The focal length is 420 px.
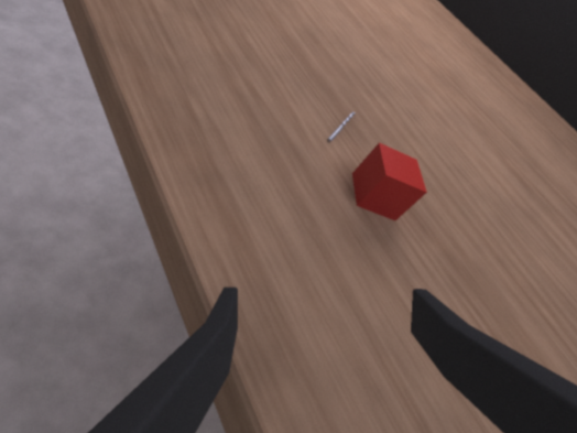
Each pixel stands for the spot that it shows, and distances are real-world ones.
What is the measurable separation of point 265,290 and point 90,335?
74.2 cm

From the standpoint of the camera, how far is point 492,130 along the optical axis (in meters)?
0.510

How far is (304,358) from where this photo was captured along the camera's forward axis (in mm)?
198

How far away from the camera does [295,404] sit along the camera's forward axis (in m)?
0.183

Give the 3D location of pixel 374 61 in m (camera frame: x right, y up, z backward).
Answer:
(0.097, 0.175, -0.469)

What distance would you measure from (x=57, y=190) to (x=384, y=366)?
37.82 inches

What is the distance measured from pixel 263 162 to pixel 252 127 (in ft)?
0.107

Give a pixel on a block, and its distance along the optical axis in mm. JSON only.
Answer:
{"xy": [388, 182], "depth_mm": 271}

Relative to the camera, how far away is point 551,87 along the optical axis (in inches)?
28.09

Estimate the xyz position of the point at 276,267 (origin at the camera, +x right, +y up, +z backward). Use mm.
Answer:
(-6, -26, -222)

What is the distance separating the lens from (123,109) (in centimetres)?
24.0

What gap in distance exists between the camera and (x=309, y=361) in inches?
7.82

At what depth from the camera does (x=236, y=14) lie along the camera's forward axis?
1.236 feet

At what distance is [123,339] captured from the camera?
0.847 metres

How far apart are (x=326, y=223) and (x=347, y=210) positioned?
0.024 meters
